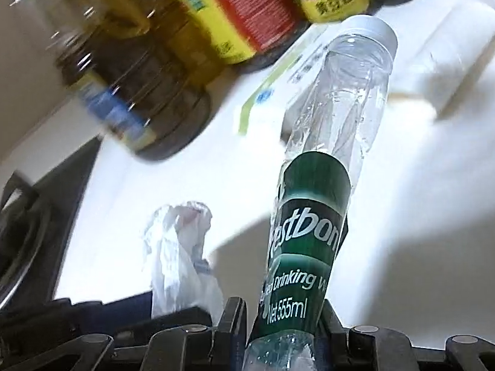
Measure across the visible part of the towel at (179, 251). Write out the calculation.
Actual size ≈ 5.7 cm
Edges: (173, 204), (188, 307)
Size in pixels = sqrt((188 - 173)^2 + (307 - 204)^2) = 104 px
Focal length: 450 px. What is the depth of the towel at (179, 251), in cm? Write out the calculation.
Depth = focal length * actual size / size in pixels = 450 * 5.7 / 104 = 24.7 cm
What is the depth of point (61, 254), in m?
0.475
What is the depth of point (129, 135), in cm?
44.0
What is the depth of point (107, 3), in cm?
38.4
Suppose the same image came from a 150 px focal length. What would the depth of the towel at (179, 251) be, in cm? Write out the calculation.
Depth = focal length * actual size / size in pixels = 150 * 5.7 / 104 = 8.2 cm
